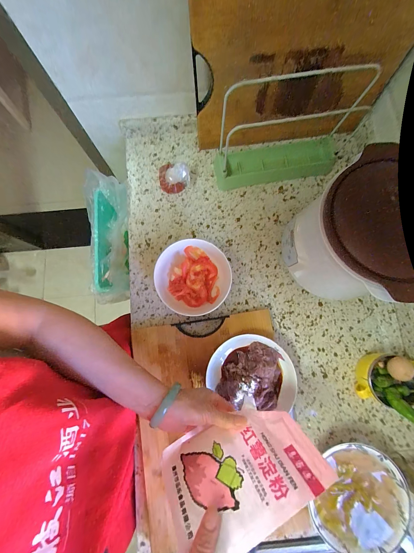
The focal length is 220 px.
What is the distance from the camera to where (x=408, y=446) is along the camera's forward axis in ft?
1.450

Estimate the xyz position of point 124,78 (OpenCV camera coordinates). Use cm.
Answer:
(-15.7, -37.7, 42.5)

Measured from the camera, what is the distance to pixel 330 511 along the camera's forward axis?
1.259ft

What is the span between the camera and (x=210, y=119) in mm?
487

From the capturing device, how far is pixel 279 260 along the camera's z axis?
509 mm

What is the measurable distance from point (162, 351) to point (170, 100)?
1.755ft

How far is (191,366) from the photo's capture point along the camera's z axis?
0.443 metres

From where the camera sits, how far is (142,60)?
0.386 meters

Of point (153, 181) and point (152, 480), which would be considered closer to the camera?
point (152, 480)

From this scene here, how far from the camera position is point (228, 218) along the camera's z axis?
1.735ft

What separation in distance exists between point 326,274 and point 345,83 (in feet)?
1.261

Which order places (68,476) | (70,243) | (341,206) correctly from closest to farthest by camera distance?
(68,476) < (341,206) < (70,243)

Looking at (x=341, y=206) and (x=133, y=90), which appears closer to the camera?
(x=341, y=206)

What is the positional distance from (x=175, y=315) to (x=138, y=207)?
0.272 meters

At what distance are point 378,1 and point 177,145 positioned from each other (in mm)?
415

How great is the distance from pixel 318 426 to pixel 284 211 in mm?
467

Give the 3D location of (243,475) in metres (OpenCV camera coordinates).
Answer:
(0.046, 0.248, 0.277)

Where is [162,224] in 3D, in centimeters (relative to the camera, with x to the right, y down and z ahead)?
(-10.5, -12.2, 52.6)

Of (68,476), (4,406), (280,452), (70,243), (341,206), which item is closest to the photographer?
(4,406)

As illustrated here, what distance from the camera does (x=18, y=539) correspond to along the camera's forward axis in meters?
0.164

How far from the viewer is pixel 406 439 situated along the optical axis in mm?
444

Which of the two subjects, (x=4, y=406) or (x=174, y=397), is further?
(x=174, y=397)

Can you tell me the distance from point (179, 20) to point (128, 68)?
0.113m
